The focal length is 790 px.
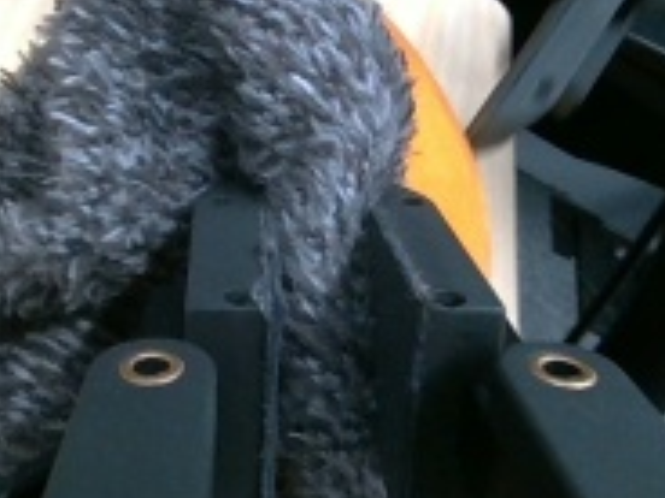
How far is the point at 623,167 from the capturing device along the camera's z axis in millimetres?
1422

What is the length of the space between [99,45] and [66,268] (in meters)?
0.023

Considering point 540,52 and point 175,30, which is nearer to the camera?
point 175,30

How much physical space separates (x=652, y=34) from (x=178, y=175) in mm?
390

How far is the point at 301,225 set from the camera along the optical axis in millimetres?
79

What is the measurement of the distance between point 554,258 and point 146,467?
5.019 ft

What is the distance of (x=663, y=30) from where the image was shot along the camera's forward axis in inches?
16.45

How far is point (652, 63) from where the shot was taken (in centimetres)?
41.1

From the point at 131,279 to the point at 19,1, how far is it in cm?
26.8

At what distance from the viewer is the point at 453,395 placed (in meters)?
0.072

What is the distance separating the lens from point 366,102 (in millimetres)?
83

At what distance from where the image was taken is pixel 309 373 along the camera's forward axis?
8.0 centimetres

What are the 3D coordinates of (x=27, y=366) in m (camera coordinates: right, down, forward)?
(-0.033, 0.013, 0.082)

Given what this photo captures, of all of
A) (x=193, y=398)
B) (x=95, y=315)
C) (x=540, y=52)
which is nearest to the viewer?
(x=193, y=398)

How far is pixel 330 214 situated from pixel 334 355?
14 millimetres

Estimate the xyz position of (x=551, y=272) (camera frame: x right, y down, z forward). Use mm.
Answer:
(391, 40, 1492)

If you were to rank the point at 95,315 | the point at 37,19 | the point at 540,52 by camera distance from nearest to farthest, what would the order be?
the point at 95,315 < the point at 540,52 < the point at 37,19

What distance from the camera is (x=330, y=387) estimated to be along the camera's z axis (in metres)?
0.081

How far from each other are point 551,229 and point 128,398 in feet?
5.199

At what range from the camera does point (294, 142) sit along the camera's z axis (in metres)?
0.079

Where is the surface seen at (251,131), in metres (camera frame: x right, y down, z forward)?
(-0.008, -0.012, 0.079)

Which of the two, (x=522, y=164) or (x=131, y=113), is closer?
(x=131, y=113)
